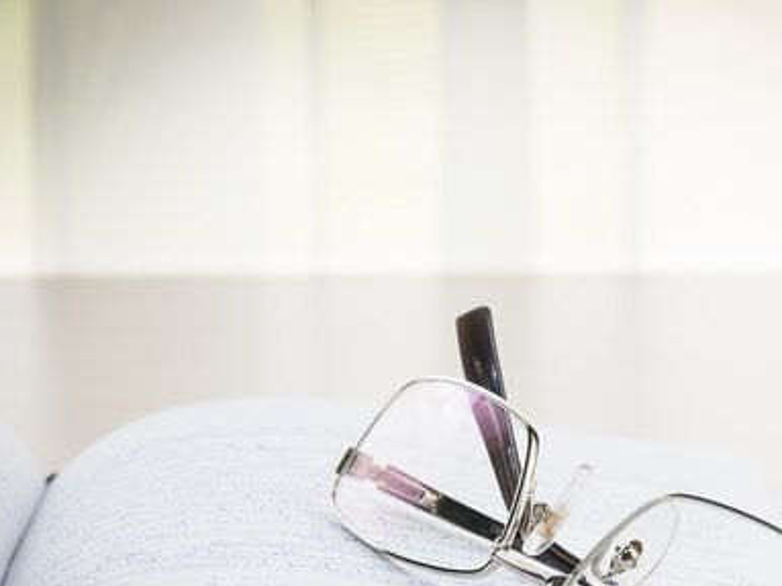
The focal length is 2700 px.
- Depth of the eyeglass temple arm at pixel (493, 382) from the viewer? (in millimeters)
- approximately 588mm
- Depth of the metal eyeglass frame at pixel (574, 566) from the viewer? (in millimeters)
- approximately 543mm
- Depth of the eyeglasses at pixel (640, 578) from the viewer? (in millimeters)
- approximately 539mm
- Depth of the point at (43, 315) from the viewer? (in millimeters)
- approximately 860mm
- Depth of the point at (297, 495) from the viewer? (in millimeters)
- approximately 574mm
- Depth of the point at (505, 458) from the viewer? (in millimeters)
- approximately 561mm
